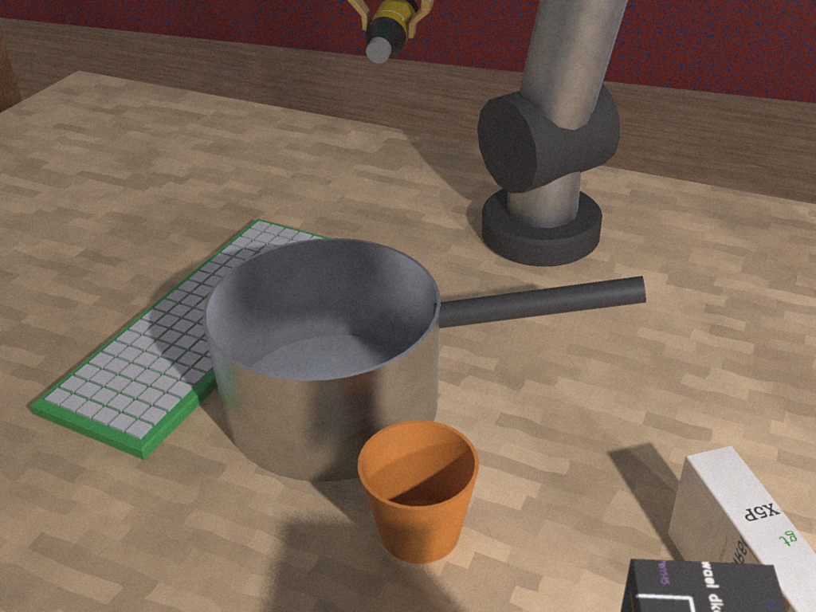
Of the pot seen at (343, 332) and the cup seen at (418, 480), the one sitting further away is the pot.
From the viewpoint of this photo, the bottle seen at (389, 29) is 115.9 cm away.
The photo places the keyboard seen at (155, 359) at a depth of 86.8 cm.
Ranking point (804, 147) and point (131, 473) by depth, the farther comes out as point (804, 147).
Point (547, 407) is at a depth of 82.4 cm.
